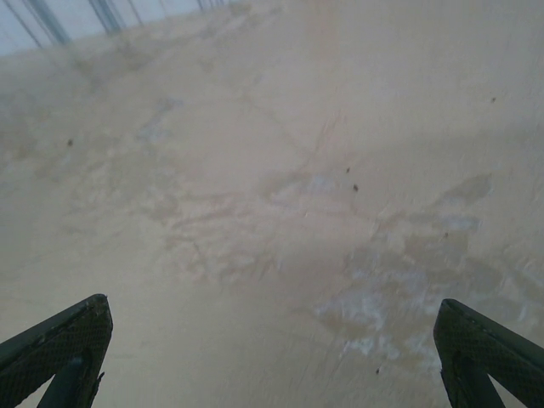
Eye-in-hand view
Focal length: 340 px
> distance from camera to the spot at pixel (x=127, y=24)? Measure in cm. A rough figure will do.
It's 44 cm away.
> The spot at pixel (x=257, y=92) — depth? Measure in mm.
About 277 mm.
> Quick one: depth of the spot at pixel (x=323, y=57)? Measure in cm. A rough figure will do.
Depth: 29 cm.
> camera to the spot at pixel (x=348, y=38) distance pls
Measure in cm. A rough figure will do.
29 cm or so.
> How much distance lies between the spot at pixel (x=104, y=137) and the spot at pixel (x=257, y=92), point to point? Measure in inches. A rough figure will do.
My estimate is 5 in.
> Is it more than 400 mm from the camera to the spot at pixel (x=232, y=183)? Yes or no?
No.
